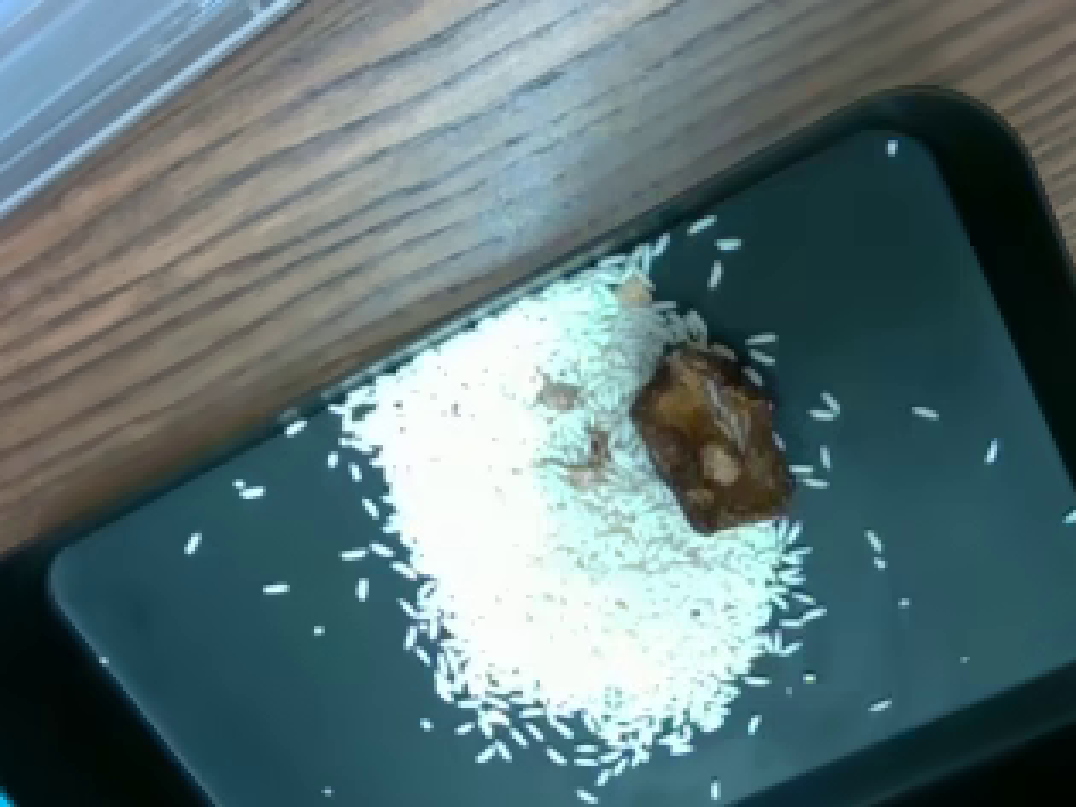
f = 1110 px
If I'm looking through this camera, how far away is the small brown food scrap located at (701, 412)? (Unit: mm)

approx. 249 mm

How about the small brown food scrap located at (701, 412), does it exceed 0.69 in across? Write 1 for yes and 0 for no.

1

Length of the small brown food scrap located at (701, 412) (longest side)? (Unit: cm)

approx. 4.2 cm

